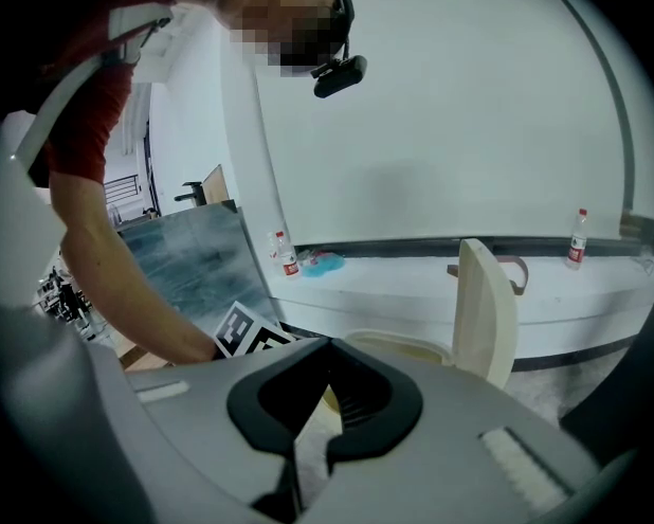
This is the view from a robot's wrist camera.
I need to know which of the spot at <392, 199> and the spot at <388, 263> is farther from the camera. the spot at <388, 263>
Find the distance between the spot at <264, 325> and the camera. roughly 187 millimetres
Which is the more distant of the spot at <306, 188> and the spot at <273, 302>? the spot at <273, 302>
distance camera the spot at <324, 290> roughly 593 millimetres
Let me know the depth of the spot at <334, 202>. roughly 644 millimetres
need distance the spot at <388, 263> to the spot at <392, 199> roughly 261 millimetres
